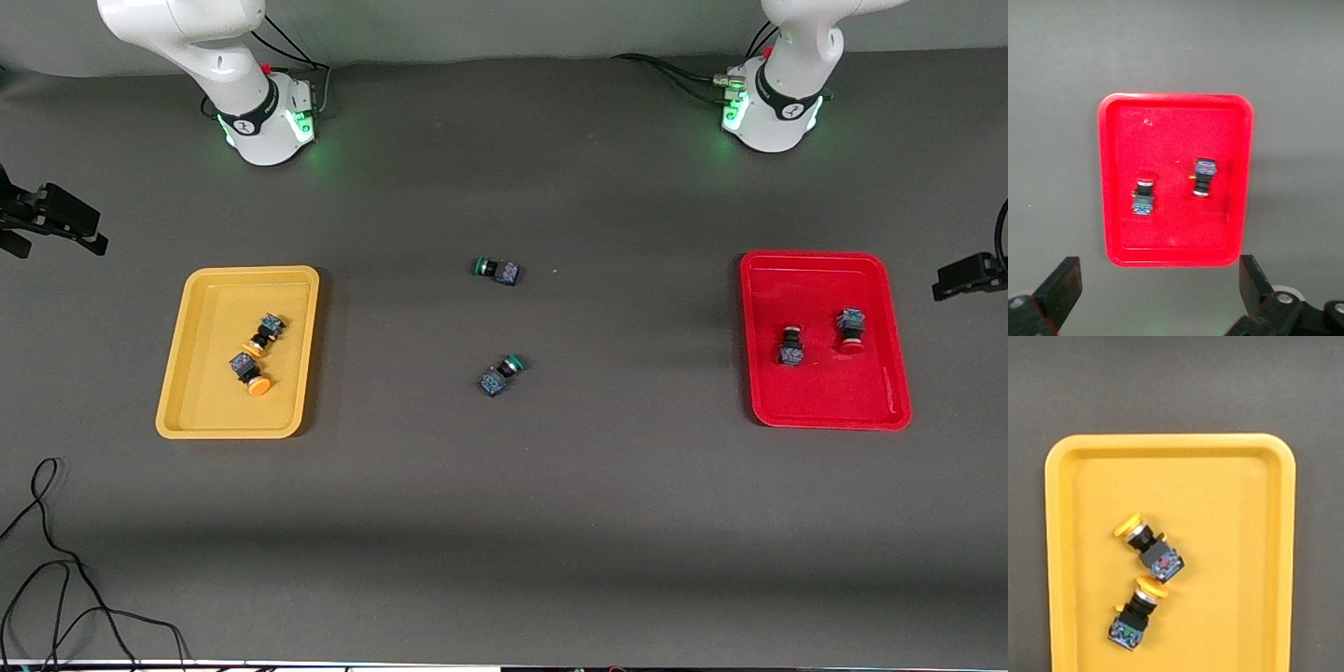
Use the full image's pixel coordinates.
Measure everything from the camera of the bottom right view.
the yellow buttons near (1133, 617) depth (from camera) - 58 cm
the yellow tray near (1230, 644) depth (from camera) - 61 cm
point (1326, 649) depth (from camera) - 62 cm
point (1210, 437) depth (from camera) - 58 cm
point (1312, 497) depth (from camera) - 61 cm
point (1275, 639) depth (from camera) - 60 cm
